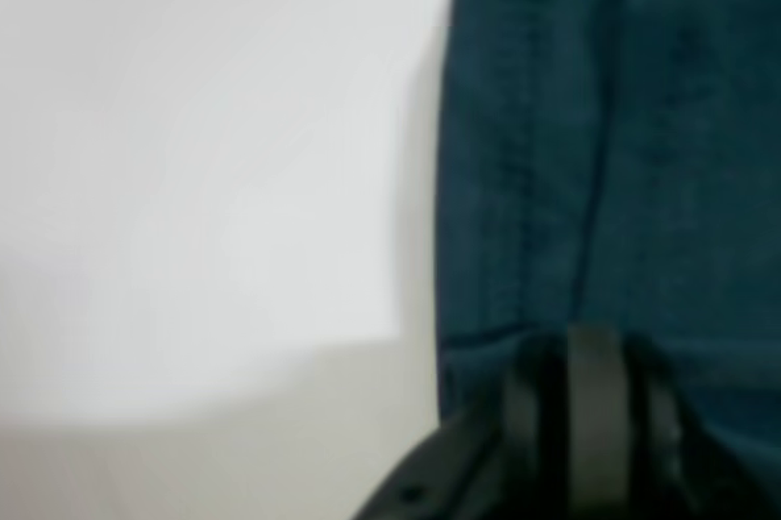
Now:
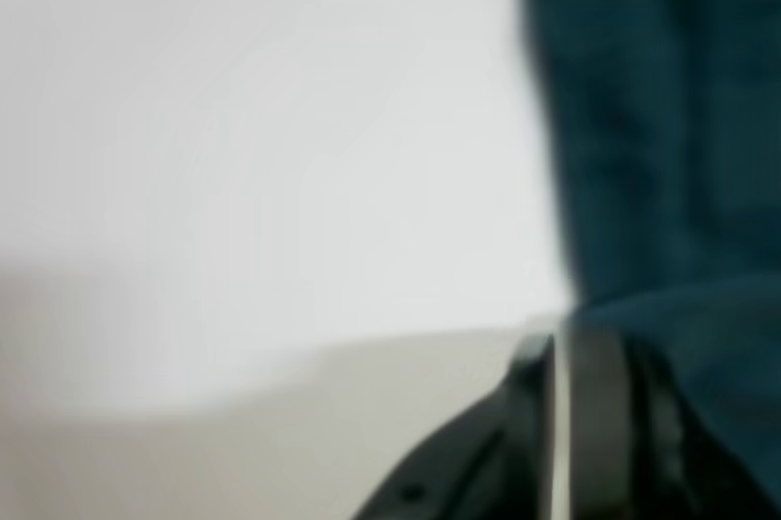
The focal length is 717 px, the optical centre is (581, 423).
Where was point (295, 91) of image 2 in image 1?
[287, 334]
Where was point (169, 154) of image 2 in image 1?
[145, 375]
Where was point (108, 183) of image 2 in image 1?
[75, 394]
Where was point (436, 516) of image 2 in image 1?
on the gripper
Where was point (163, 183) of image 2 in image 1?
[137, 402]
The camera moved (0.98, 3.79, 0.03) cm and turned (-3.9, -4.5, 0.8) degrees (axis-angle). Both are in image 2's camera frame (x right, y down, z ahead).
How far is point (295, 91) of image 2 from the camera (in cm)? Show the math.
Same point in image 1: (287, 334)
Lens distortion: small
Corrected for the turn = (287, 334) rotated by (3.9, 4.5, -0.8) degrees = (347, 291)
Parallax in y = 291 - 91 = 200 px
Pixels from centre = 291 - 423 = -132 px
Depth = (focal length × move down - pixels from centre × move ahead) / parallax = (717 × 3.79 - (-132) × 0.03) / 200 = (2717.43 - (-3.96)) / 200 = 2721.39 / 200 = 13.6 cm
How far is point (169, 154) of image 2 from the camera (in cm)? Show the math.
Same point in image 1: (145, 375)
Lens distortion: small
Corrected for the turn = (145, 375) rotated by (3.9, 4.5, -0.8) degrees = (215, 334)
Parallax in y = 334 - 154 = 180 px
Pixels from centre = 334 - 423 = -89 px
Depth = (focal length × move down - pixels from centre × move ahead) / parallax = (717 × 3.79 - (-89) × 0.03) / 180 = (2717.43 - (-2.67)) / 180 = 2720.1 / 180 = 15.1 cm
